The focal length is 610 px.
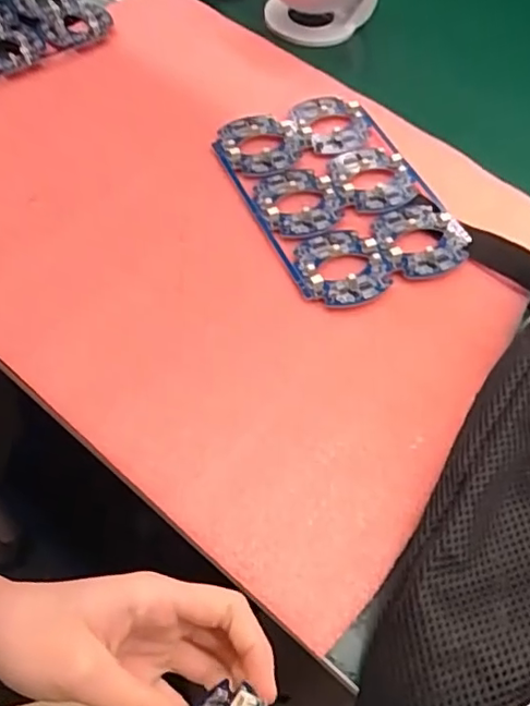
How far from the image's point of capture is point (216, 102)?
0.545 metres

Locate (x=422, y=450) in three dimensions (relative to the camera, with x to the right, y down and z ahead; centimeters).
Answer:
(9.7, 6.1, 38.1)

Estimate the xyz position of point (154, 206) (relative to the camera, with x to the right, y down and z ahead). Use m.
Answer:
(-0.088, -0.115, 0.483)

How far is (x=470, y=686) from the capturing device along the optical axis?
0.289 metres

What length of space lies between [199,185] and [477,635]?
1.209 feet

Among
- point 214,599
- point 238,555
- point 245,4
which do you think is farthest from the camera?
point 245,4

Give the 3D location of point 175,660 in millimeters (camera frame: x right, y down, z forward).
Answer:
(-44, 150, 288)

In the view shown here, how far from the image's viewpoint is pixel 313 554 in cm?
34.4

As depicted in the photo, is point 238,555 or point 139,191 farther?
point 139,191

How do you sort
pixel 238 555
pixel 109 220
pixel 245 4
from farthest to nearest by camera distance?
pixel 245 4, pixel 109 220, pixel 238 555

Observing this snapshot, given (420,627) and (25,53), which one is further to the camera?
(25,53)

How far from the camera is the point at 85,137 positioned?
1.711 feet

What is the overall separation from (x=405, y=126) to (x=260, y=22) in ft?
0.675

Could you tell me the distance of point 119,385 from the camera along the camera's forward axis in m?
0.400

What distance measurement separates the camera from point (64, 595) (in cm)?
27.2

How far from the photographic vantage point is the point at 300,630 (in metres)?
0.327

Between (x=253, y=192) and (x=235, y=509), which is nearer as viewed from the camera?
(x=235, y=509)

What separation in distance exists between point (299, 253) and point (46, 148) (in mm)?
238

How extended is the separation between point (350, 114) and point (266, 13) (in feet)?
0.604

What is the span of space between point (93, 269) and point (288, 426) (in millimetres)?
190

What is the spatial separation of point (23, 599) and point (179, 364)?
18.1 cm

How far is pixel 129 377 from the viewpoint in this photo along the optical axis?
1.324 feet

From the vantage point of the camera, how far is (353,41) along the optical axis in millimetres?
627
